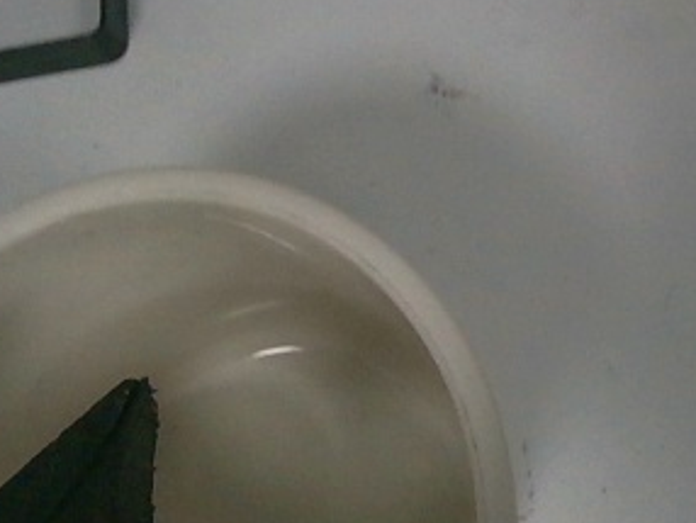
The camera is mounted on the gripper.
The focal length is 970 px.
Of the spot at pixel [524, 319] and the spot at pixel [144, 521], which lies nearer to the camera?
the spot at pixel [144, 521]
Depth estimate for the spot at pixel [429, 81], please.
22.8 cm
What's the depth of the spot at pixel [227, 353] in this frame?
21.4 cm
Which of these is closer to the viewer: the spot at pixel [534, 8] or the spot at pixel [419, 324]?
the spot at pixel [419, 324]
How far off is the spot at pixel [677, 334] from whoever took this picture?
20.2 cm
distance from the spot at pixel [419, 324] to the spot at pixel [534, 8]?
13.0 cm
